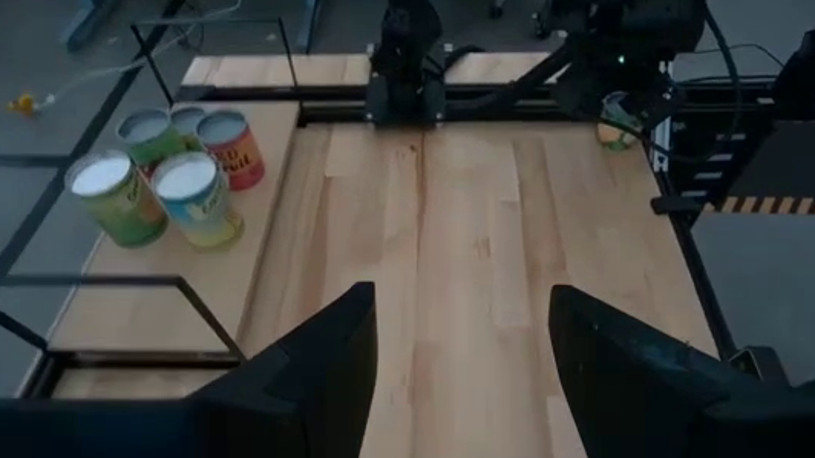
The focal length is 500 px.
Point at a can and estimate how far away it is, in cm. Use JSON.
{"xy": [103, 179], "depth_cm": 53.1}
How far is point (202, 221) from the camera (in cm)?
54.4
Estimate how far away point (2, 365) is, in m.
1.45
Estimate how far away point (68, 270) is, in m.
1.66
